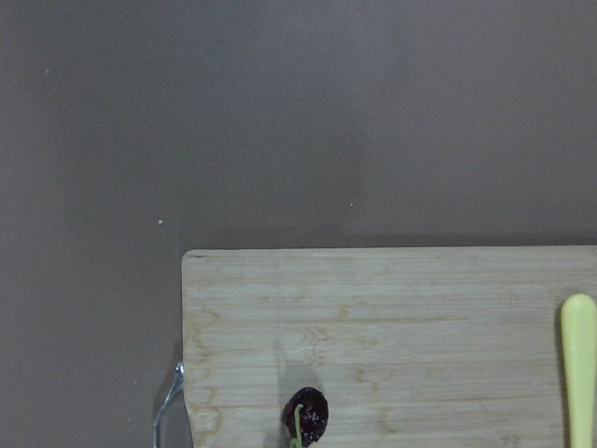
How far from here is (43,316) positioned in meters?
0.246

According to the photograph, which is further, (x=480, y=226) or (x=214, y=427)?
(x=480, y=226)

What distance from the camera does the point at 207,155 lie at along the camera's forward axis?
0.247 meters

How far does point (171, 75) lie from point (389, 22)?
12.9 centimetres

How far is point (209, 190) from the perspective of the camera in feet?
0.816

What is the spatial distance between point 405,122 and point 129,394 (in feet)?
0.744

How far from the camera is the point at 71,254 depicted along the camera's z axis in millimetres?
245

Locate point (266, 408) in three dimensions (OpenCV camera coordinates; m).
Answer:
(-0.019, 0.103, 0.240)

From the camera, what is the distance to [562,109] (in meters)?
0.260

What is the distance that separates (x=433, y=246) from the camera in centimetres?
25.9

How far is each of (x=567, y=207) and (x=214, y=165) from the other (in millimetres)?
215

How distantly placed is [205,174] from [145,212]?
41 mm

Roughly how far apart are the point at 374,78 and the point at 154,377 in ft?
0.710

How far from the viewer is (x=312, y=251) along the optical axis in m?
0.239

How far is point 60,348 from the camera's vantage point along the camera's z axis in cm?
24.8

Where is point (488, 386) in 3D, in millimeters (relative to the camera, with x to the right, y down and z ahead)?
(109, 95, 248)

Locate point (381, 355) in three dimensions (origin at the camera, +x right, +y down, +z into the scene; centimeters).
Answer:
(4.6, 7.5, 24.3)

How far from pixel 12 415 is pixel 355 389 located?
0.652ft

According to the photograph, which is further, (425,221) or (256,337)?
(425,221)

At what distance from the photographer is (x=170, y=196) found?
24.7 centimetres
